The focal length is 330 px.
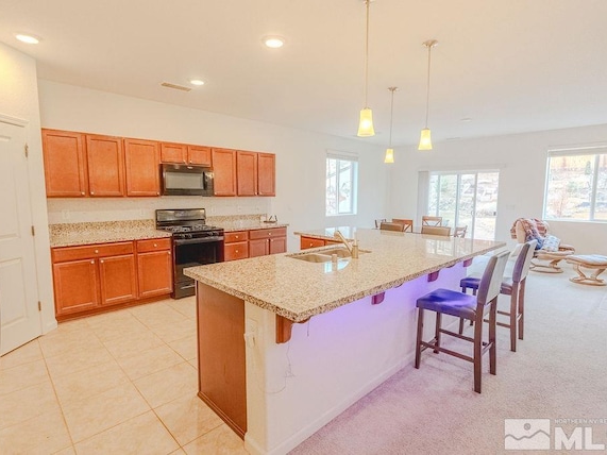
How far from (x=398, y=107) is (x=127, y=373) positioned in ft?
14.7

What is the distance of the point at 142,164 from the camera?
4.02 meters

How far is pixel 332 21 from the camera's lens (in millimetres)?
2400

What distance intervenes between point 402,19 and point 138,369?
10.7 ft

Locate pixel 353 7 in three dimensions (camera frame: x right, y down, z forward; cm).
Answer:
(33, -147, 223)

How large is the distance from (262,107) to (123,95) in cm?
177

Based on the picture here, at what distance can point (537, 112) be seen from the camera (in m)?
4.94

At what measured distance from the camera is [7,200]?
2735 millimetres

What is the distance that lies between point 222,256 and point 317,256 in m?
2.23

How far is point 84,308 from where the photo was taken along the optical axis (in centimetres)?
346

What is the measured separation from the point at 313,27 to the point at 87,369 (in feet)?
10.3

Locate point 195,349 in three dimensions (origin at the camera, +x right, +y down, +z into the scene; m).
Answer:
(-0.96, 1.07, 2.87)

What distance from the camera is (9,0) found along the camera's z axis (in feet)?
6.83

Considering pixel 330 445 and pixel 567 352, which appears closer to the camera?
pixel 330 445

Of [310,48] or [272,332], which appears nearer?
[272,332]

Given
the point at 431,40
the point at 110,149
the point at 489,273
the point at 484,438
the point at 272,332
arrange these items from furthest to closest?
1. the point at 110,149
2. the point at 431,40
3. the point at 489,273
4. the point at 484,438
5. the point at 272,332

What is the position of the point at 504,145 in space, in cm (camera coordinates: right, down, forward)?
(403, -166, 678)

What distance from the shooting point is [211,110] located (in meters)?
4.80

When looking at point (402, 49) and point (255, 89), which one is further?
point (255, 89)

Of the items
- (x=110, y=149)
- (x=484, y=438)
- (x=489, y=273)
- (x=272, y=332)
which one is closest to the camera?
(x=272, y=332)

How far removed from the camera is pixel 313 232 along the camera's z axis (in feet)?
13.7

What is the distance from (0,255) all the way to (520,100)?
19.3 ft

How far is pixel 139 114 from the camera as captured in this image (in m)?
4.19
